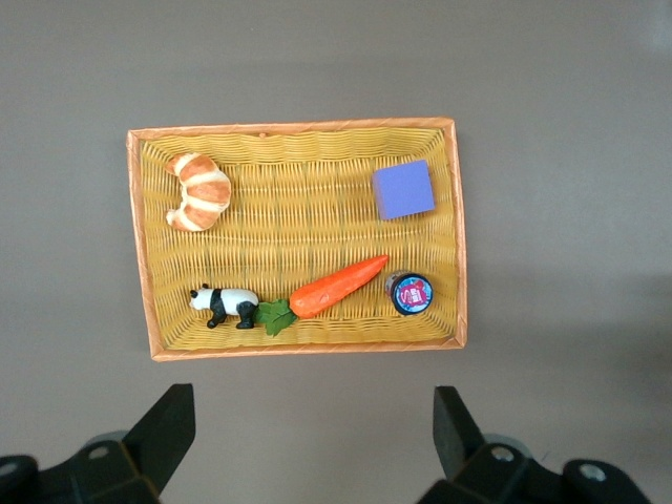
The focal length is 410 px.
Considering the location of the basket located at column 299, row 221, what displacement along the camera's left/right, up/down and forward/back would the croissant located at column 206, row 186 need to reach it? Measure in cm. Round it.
right 11 cm, down 4 cm, forward 5 cm
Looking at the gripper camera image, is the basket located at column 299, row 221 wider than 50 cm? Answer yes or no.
no
